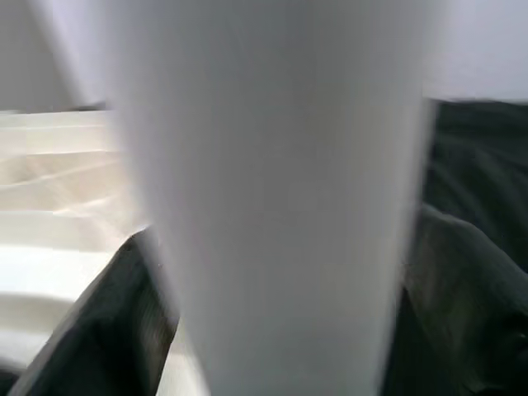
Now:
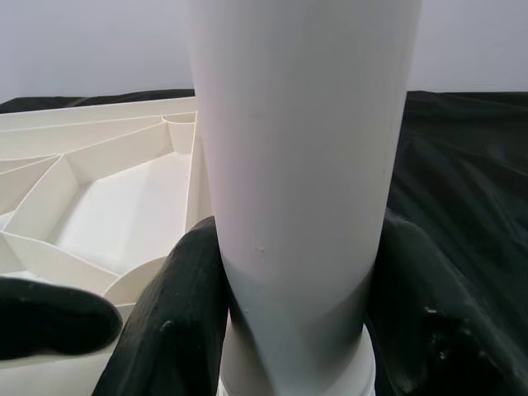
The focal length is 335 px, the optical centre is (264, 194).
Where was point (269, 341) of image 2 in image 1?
out of view
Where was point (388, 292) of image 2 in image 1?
on the gripper
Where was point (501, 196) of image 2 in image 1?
out of view
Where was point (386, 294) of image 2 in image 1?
on the gripper
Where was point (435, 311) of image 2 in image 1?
on the gripper
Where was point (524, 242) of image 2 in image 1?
out of view
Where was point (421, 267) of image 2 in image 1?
on the gripper
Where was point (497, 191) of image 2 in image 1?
out of view
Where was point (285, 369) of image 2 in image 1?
out of view
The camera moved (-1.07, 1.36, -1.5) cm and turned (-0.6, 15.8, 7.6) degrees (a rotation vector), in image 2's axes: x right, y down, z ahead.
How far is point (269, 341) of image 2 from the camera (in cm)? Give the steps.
Same point in image 1: out of view, so can't triangulate
Depth by eye ≈ 7.1 cm
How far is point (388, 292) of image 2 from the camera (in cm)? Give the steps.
Same point in image 1: it moves with the camera, so can't triangulate
Depth by eye ≈ 6.7 cm
